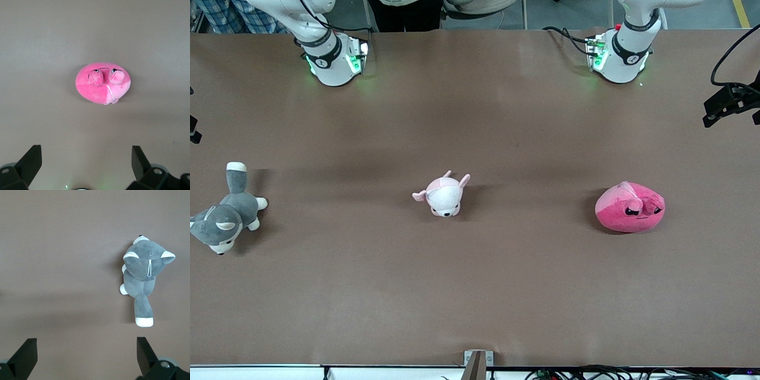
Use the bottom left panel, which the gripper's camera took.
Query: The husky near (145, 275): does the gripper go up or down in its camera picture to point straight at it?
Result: Move the hand up.
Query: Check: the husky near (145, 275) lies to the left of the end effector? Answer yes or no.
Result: No.
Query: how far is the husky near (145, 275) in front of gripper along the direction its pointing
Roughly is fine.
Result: 31 cm.
